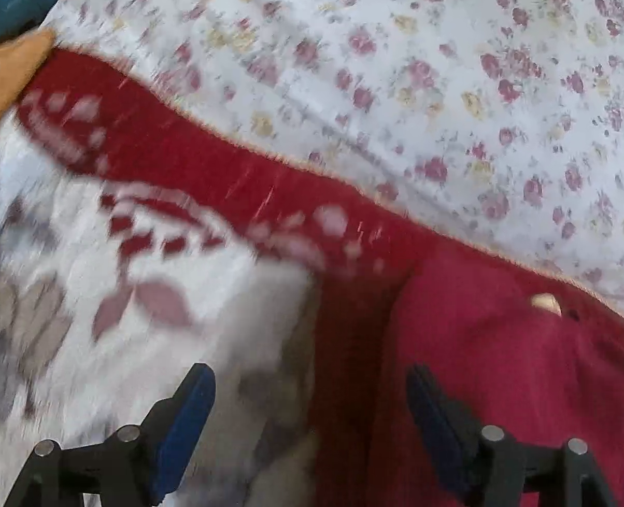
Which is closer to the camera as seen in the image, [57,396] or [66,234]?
[57,396]

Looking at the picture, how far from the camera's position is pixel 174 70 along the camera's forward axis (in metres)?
0.28

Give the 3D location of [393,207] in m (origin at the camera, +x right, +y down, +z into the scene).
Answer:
(0.081, -0.047, 0.311)

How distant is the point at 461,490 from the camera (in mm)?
56

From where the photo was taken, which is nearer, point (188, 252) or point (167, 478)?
point (167, 478)

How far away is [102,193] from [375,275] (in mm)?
229

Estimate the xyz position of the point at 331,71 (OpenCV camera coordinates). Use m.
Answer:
(0.019, -0.172, 0.265)

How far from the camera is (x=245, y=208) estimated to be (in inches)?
10.19

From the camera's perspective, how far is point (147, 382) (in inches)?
5.73

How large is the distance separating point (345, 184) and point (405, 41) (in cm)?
16.1

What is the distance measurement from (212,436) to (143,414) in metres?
0.04

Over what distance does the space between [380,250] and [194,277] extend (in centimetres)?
14.4

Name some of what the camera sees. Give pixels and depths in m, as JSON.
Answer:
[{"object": "flowered sheet", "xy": [471, 66], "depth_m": 0.246}, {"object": "patterned blanket", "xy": [82, 325], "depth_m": 0.162}]

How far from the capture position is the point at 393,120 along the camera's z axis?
0.27 m

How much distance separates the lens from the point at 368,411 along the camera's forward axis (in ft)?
0.49

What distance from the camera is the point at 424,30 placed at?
247 millimetres

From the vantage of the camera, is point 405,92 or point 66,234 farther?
point 405,92

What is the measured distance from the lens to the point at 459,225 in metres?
0.30
